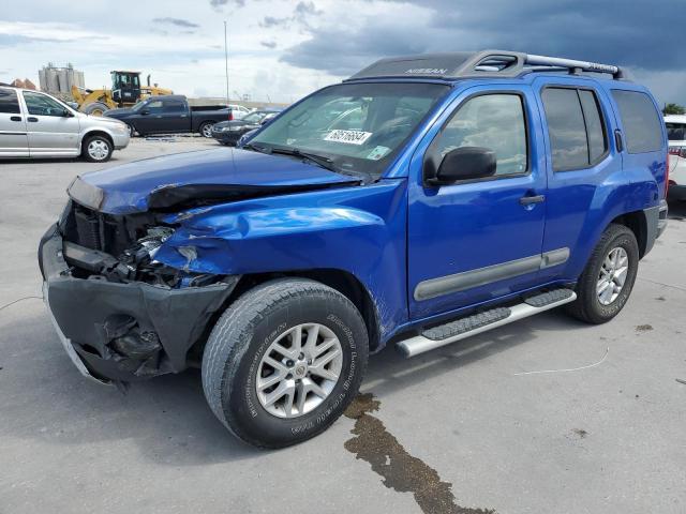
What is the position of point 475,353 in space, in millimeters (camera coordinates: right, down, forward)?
(937, 687, 4066)

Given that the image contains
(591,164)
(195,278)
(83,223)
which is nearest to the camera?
(195,278)

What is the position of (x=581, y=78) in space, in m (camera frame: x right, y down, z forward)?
(1.75, -1.31, 4.22)

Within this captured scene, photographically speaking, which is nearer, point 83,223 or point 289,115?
point 83,223

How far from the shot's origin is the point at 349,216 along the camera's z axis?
2.90 meters

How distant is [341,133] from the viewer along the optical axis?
3615mm

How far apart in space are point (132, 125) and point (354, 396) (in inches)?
801

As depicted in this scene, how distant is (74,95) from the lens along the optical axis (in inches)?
1310

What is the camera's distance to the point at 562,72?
4.28 m

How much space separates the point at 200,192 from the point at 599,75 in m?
3.51

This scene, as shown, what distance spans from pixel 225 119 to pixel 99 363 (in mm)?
21381

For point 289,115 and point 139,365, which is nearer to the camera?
point 139,365

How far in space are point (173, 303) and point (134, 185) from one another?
29.7 inches

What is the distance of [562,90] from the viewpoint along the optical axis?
404 cm

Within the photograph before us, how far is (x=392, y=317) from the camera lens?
3.22m

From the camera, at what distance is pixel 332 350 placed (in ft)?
9.64

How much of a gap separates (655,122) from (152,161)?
4040mm

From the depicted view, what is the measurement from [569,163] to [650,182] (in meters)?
1.13

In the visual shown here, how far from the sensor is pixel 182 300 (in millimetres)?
2576

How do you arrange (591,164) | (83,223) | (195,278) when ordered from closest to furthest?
1. (195,278)
2. (83,223)
3. (591,164)

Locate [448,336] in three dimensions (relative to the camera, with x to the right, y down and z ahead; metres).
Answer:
(0.62, 0.47, 3.35)

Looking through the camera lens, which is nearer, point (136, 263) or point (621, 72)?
point (136, 263)

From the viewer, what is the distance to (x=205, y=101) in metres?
71.3
